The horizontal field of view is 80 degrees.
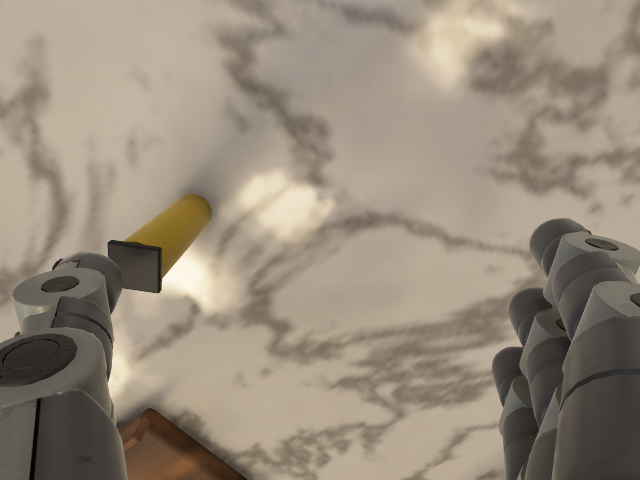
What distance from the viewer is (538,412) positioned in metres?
0.11

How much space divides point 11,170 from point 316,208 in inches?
8.02

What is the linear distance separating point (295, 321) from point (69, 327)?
199mm

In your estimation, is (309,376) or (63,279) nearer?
(63,279)

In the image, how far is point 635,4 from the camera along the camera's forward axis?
211mm

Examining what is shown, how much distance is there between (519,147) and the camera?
24.1cm

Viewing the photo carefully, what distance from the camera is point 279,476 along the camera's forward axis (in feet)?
1.18

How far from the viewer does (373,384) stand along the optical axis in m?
0.32

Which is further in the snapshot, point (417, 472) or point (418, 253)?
point (417, 472)

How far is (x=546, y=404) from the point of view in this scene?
0.345 feet

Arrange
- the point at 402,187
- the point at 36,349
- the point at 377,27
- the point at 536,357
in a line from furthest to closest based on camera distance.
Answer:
the point at 402,187 → the point at 377,27 → the point at 536,357 → the point at 36,349

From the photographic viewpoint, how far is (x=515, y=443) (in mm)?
126

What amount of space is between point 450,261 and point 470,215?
0.118ft

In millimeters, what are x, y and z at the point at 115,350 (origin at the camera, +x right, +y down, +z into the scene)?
(-165, 89, 306)

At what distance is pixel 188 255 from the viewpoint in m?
0.27

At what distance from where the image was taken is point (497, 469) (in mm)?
352

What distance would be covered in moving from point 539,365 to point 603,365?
0.190 ft

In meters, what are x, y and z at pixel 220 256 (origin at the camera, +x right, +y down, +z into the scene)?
(-0.072, 0.012, 0.273)

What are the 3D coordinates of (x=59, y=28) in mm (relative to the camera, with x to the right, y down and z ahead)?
(-151, -122, 219)

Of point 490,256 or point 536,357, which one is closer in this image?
point 536,357

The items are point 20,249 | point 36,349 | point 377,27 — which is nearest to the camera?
point 36,349

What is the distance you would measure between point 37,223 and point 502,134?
319mm

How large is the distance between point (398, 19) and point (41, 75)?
0.21 metres
